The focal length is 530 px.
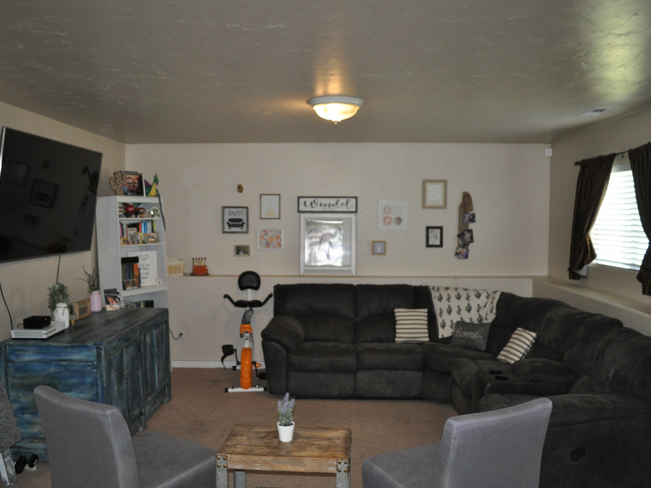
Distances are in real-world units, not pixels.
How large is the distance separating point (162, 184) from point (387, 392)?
352 centimetres

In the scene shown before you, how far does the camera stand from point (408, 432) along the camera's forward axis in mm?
4279

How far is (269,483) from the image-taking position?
11.3 ft

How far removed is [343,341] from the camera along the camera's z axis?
5490 millimetres

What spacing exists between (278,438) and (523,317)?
2.93m

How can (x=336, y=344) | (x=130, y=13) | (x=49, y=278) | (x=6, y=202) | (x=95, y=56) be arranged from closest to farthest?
(x=130, y=13) < (x=95, y=56) < (x=6, y=202) < (x=49, y=278) < (x=336, y=344)

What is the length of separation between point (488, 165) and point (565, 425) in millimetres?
3789

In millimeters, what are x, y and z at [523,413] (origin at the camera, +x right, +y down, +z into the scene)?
(858, 732, 2307)

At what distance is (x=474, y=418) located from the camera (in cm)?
225

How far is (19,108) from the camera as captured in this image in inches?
161

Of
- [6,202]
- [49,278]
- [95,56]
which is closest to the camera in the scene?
[95,56]

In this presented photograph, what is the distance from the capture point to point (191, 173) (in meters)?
6.27

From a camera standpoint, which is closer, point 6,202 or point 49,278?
point 6,202

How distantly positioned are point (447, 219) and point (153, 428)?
12.7ft

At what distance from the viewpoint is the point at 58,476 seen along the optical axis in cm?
246

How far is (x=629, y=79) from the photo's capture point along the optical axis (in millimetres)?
3282

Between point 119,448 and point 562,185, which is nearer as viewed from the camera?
point 119,448

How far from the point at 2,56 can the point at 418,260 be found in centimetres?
466

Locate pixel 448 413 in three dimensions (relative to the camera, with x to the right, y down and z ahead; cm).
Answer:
(109, 150, 470)

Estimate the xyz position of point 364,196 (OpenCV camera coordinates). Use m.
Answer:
(0.46, -0.55, 6.27)

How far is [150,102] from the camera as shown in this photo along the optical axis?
12.9 ft

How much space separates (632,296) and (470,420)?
120 inches
